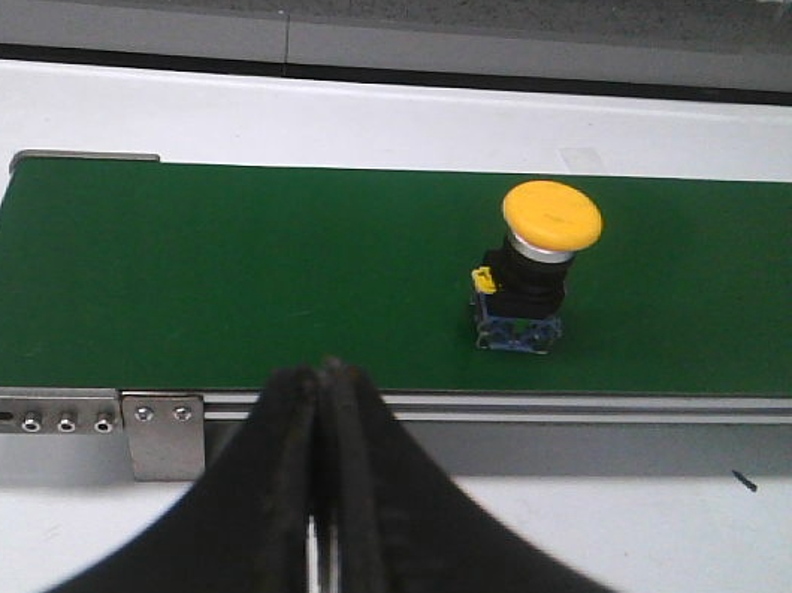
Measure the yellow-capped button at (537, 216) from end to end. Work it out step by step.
Actual size ≈ 3.8 cm
Edge pixels: (504, 216), (599, 216)
Apparent size = 599 - 504 = 95 px
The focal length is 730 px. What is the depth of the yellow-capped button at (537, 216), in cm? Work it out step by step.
Depth = focal length · actual size / apparent size = 730 · 3.8 / 95 = 29.2 cm
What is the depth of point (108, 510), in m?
0.335
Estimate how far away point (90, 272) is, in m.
0.346
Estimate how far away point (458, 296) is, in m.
0.352
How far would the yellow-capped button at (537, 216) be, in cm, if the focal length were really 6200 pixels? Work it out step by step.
Depth = focal length · actual size / apparent size = 6200 · 3.8 / 95 = 248.0 cm
